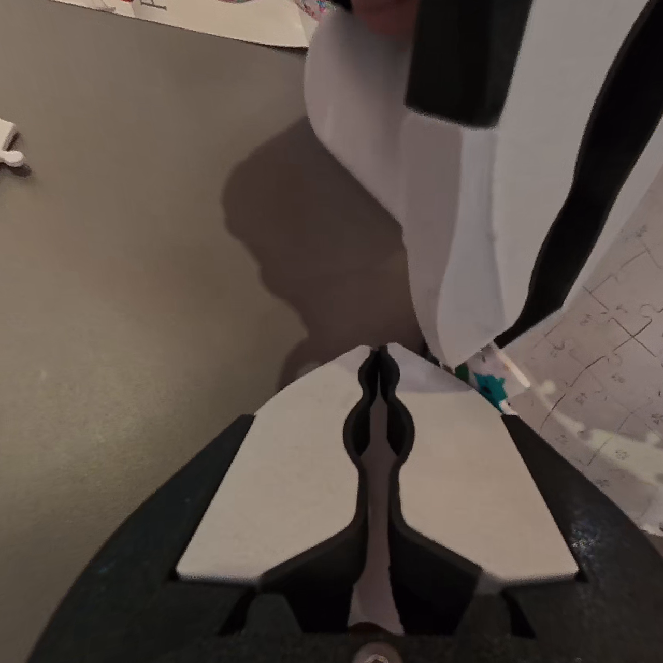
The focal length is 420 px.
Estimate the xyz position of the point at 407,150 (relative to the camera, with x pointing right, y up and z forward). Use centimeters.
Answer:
(1.2, 2.6, 6.3)

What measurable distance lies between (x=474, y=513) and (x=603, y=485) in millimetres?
107

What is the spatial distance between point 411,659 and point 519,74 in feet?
0.228

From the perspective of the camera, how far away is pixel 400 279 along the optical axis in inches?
7.57

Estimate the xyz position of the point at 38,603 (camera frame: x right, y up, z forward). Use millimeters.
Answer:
(-76, -72, 112)

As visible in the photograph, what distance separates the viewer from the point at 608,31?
5.3 cm

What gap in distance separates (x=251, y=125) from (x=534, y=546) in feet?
0.655

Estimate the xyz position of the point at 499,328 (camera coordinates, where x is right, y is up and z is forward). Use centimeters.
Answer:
(3.4, 0.0, 8.1)

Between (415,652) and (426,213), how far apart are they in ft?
0.201

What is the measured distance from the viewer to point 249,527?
6.9 cm

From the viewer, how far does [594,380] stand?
170 mm

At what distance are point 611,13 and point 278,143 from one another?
0.167 m

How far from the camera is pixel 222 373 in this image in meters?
0.151

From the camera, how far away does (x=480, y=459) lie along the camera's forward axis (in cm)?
7.8

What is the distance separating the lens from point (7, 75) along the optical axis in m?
0.177

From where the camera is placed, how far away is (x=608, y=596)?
51 millimetres

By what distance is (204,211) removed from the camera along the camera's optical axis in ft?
0.580
